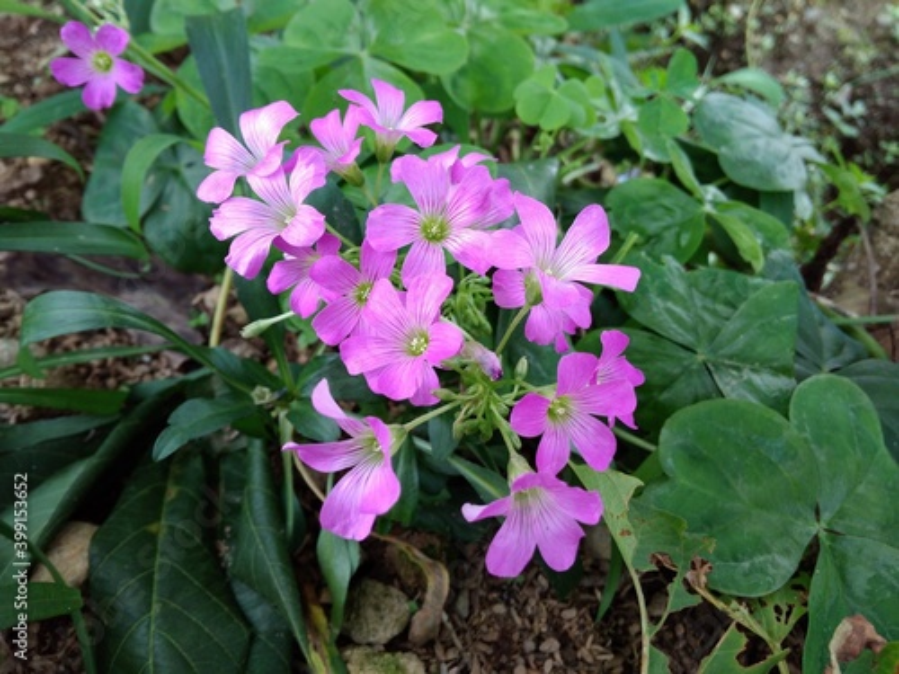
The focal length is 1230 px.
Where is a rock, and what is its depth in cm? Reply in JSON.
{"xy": [376, 613], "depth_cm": 24.2}
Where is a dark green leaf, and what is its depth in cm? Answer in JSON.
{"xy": [223, 62], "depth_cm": 25.5}
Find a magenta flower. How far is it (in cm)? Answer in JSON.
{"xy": [360, 464], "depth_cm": 19.4}
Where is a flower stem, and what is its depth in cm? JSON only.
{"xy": [220, 308], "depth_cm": 28.5}
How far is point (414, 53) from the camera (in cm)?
26.7
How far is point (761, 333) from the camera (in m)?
0.244
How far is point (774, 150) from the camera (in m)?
0.281
